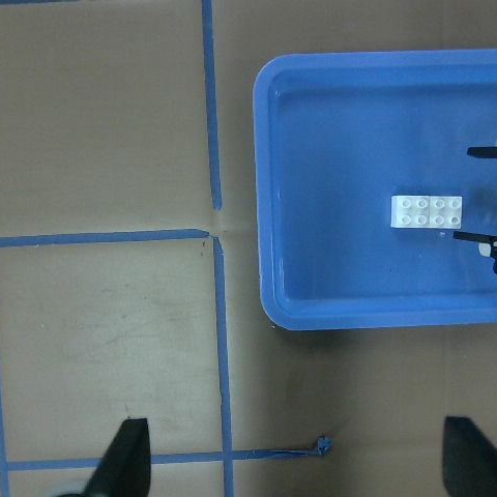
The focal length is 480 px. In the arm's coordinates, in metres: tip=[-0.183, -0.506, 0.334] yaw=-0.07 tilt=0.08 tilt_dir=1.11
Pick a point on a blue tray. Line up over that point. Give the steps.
Blue tray: pixel (356, 129)
Where the gripper would land: (267, 297)
Gap right in the picture ≈ 0.095 m
Gap up in the picture ≈ 0.166 m
Picture right, in the arm's axes = (cos(yaw), sin(yaw)) = (cos(-0.07), sin(-0.07)) = (0.998, -0.070)
Picture up, in the arm's axes = (-sin(yaw), cos(yaw)) = (0.070, 0.998)
Move = gap right * picture right + gap up * picture up = 0.095 * (0.998, -0.070) + 0.166 * (0.070, 0.998) = (0.106, 0.159) m
New position = tip + move = (-0.183, -0.506) + (0.106, 0.159) = (-0.077, -0.347) m
Length of the move = sqrt(0.106^2 + 0.159^2) = 0.191 m
Already lined up (within 0.02 m)? 0.191 >= 0.02, so no
